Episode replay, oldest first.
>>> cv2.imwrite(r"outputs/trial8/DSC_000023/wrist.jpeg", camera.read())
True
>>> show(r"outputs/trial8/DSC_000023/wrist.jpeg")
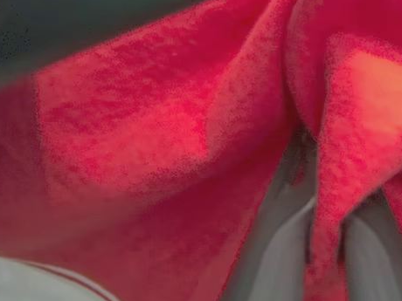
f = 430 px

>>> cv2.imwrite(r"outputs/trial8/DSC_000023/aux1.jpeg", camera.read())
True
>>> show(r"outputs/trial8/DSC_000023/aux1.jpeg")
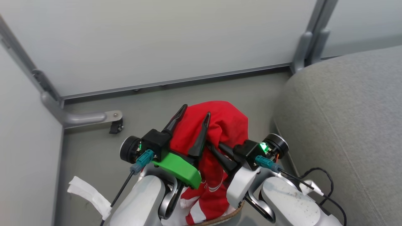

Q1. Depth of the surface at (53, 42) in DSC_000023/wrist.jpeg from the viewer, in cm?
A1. ~6.6 centimeters

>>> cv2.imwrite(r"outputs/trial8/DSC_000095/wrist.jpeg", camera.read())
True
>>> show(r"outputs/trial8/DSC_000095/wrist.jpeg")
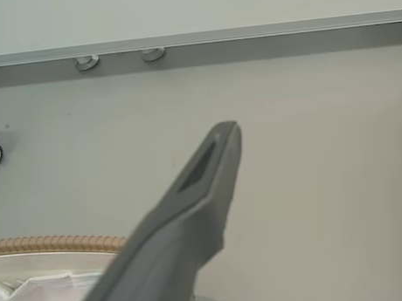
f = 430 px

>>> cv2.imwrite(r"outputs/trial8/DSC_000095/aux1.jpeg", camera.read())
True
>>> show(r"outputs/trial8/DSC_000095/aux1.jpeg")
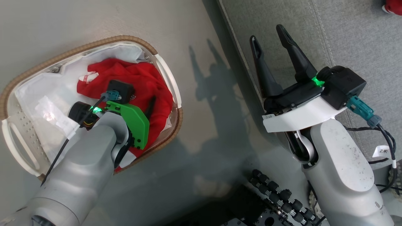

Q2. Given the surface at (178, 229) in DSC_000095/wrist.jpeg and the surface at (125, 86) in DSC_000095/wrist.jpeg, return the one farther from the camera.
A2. The surface at (125, 86) in DSC_000095/wrist.jpeg

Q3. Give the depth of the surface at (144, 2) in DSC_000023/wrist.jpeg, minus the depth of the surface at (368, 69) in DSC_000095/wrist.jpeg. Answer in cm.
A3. -50.0 centimeters

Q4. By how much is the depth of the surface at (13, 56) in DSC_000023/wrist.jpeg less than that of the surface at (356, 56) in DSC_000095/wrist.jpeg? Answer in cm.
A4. 52.2 centimeters

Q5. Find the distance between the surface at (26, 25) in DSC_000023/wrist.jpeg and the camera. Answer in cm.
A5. ~6.4 centimeters

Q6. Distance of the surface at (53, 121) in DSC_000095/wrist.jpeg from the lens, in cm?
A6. ~70.5 centimeters

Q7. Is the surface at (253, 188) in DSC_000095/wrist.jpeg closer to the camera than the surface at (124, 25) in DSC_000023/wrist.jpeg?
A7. No

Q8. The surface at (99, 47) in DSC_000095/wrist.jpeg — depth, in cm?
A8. ~66.2 centimeters

